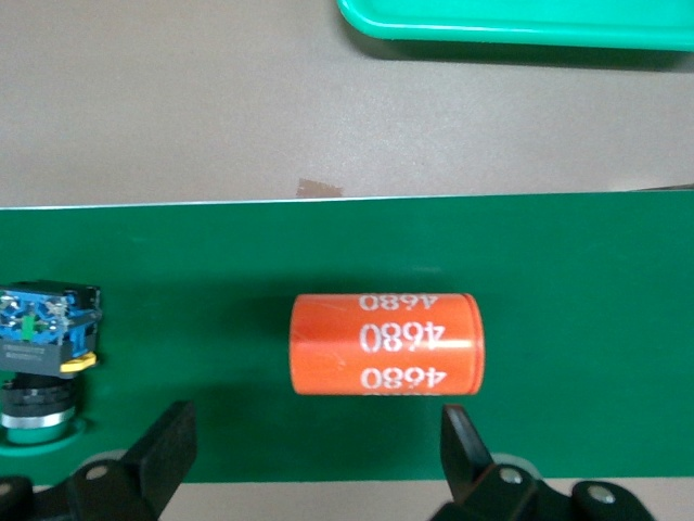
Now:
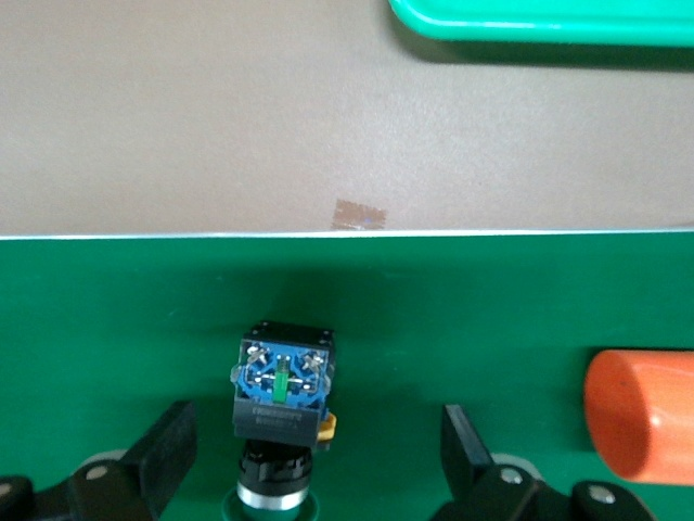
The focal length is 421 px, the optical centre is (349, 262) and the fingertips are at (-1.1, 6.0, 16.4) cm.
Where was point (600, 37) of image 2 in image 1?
[514, 38]
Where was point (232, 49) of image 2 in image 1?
[204, 46]
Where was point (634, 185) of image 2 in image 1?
[553, 163]
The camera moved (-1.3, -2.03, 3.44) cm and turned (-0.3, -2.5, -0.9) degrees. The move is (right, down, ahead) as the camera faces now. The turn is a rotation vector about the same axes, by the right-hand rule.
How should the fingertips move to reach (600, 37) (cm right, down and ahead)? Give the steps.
In image 1: (514, 38)
Lens distortion: small
Corrected for the turn = (514, 38) rotated by (0.3, 2.5, 0.9) degrees = (540, 34)
Parallax in x = 540 - 600 = -60 px
Pixels from centre = 540 - 349 = 191 px
Depth = (focal length * move right - pixels from centre * move ahead) / parallax = (421 * (-1.3) - 191 * 3.44) / (-60) = (-547.3 - 657.04) / (-60) = -1204.34 / (-60) = 20.1 cm
Right of the camera ≈ 12.2 cm
Down from the camera ≈ -10.9 cm
From the fingertips = (right, down, depth) - fingertips = (12.2, -10.9, 20.1) - (-1.1, 6.0, 16.4) = (13.3, -16.9, 3.7) cm
Between the fingers? no
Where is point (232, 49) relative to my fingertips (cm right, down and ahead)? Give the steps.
In image 1: (204, 46)
Lens distortion: small
Corrected for the turn = (204, 46) rotated by (0.3, 2.5, 0.9) degrees = (227, 44)
Parallax in x = 227 - 232 = -5 px, too small to triangulate
Depth ≈ 23.3 cm
Right of the camera ≈ -6.6 cm
Down from the camera ≈ -11.9 cm
From the fingertips = (right, down, depth) - fingertips = (-6.6, -11.9, 23.3) - (-1.1, 6.0, 16.4) = (-5.5, -17.9, 6.9) cm
Between the fingers? no
